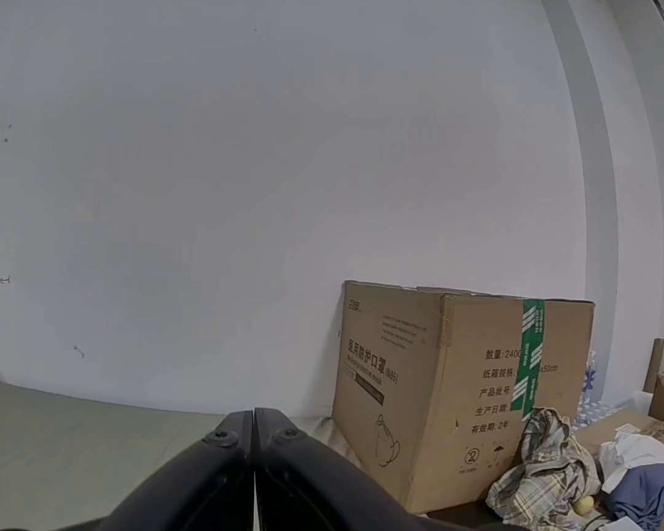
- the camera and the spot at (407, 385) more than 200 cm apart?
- No
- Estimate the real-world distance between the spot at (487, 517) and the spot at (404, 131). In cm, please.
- 129.2 cm
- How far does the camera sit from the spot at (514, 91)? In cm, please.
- 151.2 cm
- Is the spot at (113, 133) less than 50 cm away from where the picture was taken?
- No
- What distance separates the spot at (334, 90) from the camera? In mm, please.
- 1238 mm
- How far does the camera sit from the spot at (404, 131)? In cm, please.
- 131.8 cm
